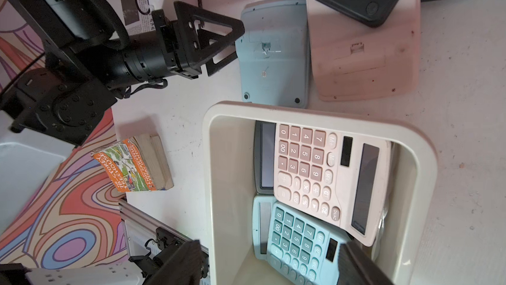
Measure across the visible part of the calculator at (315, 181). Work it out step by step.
Real span: about 14.4 cm
Endpoints: (274, 174), (386, 194)
Span in the image = sqrt((386 - 274)^2 + (194 - 174)^2) = 114 px
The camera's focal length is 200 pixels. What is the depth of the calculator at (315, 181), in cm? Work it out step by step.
Distance from the camera = focal length * real span / span in the image = 200 * 14.4 / 114 = 25.3 cm
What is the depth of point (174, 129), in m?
0.47
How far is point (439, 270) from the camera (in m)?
0.28
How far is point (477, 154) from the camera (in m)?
0.23
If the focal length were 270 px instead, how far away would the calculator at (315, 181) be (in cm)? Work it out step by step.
Distance from the camera = focal length * real span / span in the image = 270 * 14.4 / 114 = 34.1 cm
